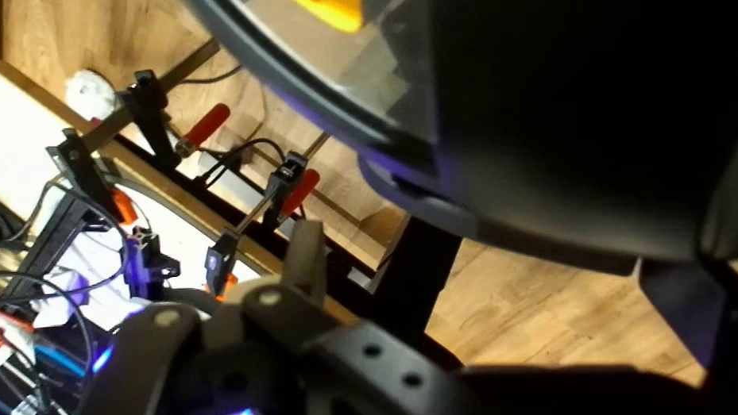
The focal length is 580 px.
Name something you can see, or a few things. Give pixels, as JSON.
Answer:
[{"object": "raised dark handle", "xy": [604, 97]}]

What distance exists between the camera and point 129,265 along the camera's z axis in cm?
59.3

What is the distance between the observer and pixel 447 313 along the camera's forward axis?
1.799 meters

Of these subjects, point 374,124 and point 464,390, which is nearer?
point 464,390

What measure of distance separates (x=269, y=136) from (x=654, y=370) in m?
1.241

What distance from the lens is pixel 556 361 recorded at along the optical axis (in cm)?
174.1

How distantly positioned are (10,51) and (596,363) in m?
1.998

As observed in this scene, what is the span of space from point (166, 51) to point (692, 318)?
5.315ft

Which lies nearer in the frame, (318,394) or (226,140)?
(318,394)

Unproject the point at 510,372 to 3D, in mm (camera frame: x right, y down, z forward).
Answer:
(24, 28, 99)

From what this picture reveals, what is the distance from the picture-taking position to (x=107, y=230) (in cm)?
60.1

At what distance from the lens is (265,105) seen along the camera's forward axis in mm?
1547

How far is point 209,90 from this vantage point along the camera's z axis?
159.0 centimetres

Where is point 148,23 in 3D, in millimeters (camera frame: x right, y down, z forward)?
(-581, -487, 1527)

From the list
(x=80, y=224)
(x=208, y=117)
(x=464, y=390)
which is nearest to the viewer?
(x=464, y=390)

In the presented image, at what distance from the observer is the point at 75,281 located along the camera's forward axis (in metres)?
0.694

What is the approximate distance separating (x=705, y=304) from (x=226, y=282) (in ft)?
1.615

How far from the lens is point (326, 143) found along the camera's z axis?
61.04 inches
